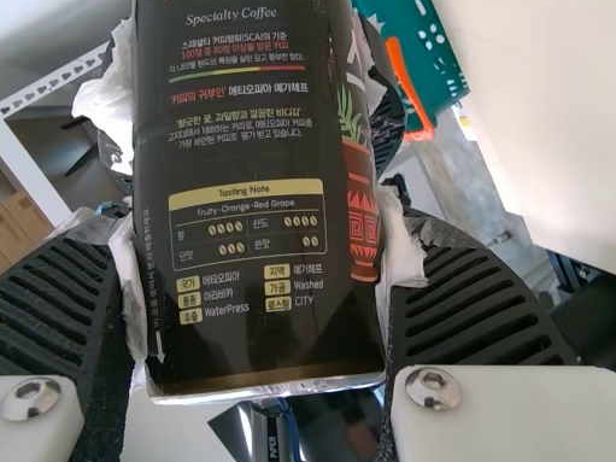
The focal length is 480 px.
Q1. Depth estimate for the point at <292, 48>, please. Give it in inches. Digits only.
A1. 4.0

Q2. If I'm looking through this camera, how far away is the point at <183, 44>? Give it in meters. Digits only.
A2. 0.100

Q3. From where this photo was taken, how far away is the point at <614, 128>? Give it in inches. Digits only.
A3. 14.7

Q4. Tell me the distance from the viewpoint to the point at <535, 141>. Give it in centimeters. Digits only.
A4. 47.5

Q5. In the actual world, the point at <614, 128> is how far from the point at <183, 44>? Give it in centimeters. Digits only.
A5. 38.6

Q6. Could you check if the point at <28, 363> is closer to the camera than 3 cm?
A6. Nope

